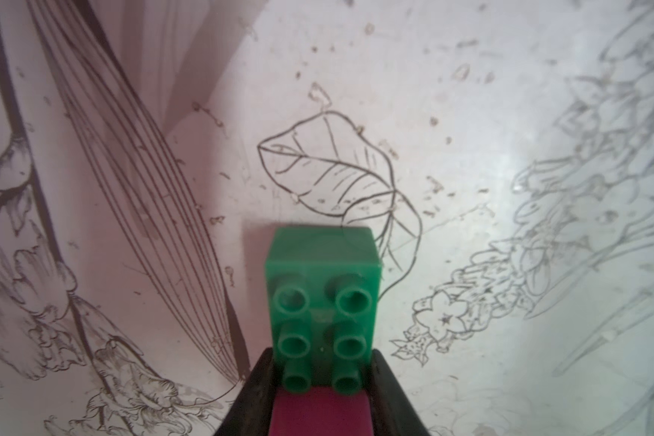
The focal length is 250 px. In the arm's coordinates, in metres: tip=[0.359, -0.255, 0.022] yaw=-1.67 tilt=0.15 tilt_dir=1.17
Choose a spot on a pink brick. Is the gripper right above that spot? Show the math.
Pink brick: pixel (320, 417)
Where the gripper would land: (323, 363)
Error right in the image ≈ 0.001 m
Error up in the image ≈ -0.002 m
Image right, in the arm's axes = (cos(yaw), sin(yaw)) = (cos(-1.67), sin(-1.67)) = (-0.099, -0.995)
Image up, in the arm's axes = (-sin(yaw), cos(yaw)) = (0.995, -0.099)
Move = error right * image right + error up * image up = 0.001 * (-0.099, -0.995) + (-0.002) * (0.995, -0.099) = (-0.002, -0.001) m
Target = tip + move = (0.359, -0.255) + (-0.002, -0.001) = (0.357, -0.256) m
Distance to move = sqrt((-0.002)^2 + (-0.001)^2) = 0.002 m
Lined up (within 0.02 m)? 0.002 < 0.02, so yes
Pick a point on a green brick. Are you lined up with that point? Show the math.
Green brick: pixel (322, 297)
Where the gripper would land: (323, 363)
Error right in the image ≈ 0.001 m
Error up in the image ≈ 0.035 m
Image right, in the arm's axes = (cos(yaw), sin(yaw)) = (cos(-1.67), sin(-1.67)) = (-0.099, -0.995)
Image up, in the arm's axes = (-sin(yaw), cos(yaw)) = (0.995, -0.099)
Move = error right * image right + error up * image up = 0.001 * (-0.099, -0.995) + 0.035 * (0.995, -0.099) = (0.035, -0.004) m
Target = tip + move = (0.359, -0.255) + (0.035, -0.004) = (0.394, -0.259) m
Distance to move = sqrt(0.035^2 + (-0.004)^2) = 0.035 m
Lined up (within 0.02 m)? 0.035 >= 0.02, so no
